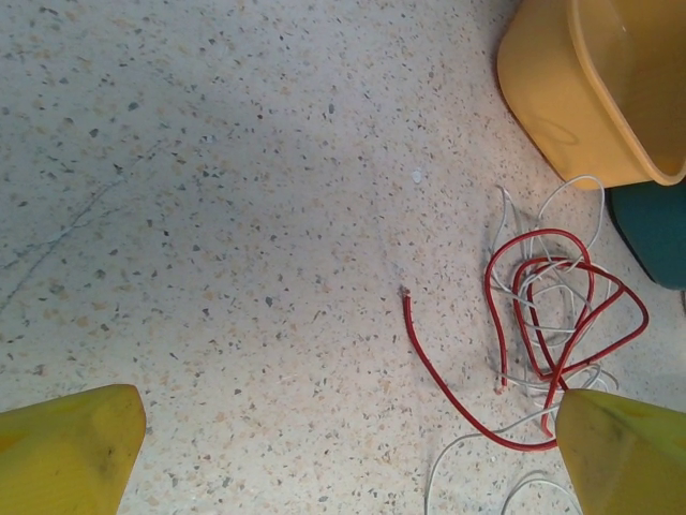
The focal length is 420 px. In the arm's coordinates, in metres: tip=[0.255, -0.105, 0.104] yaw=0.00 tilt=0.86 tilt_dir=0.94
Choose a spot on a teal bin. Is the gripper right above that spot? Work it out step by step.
Teal bin: at (649, 209)
Where the gripper would land: (220, 374)
Offset right in the picture ≈ 0.321 m
Offset up in the picture ≈ 0.115 m
Picture right, in the arm's axes = (cos(yaw), sin(yaw)) = (cos(0.00), sin(0.00)) = (1.000, 0.000)
Picture up, in the arm's axes = (-sin(yaw), cos(yaw)) = (0.000, 1.000)
Move = offset right × picture right + offset up × picture up = 0.321 × (1.000, 0.000) + 0.115 × (0.000, 1.000) = (0.321, 0.115) m
Target = tip + move = (0.255, -0.105) + (0.321, 0.115) = (0.576, 0.010) m
Distance to move = √(0.321² + 0.115²) = 0.341 m
Lined up (within 0.02 m)? 0.341 ≥ 0.02, so no
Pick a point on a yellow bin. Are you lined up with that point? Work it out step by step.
Yellow bin: at (592, 70)
Where the gripper would land: (220, 374)
Offset right in the picture ≈ 0.181 m
Offset up in the picture ≈ 0.166 m
Picture right, in the arm's axes = (cos(yaw), sin(yaw)) = (cos(0.00), sin(0.00)) = (1.000, 0.000)
Picture up, in the arm's axes = (-sin(yaw), cos(yaw)) = (0.000, 1.000)
Move = offset right × picture right + offset up × picture up = 0.181 × (1.000, 0.000) + 0.166 × (0.000, 1.000) = (0.181, 0.166) m
Target = tip + move = (0.255, -0.105) + (0.181, 0.166) = (0.436, 0.061) m
Distance to move = √(0.181² + 0.166²) = 0.246 m
Lined up (within 0.02 m)? 0.246 ≥ 0.02, so no
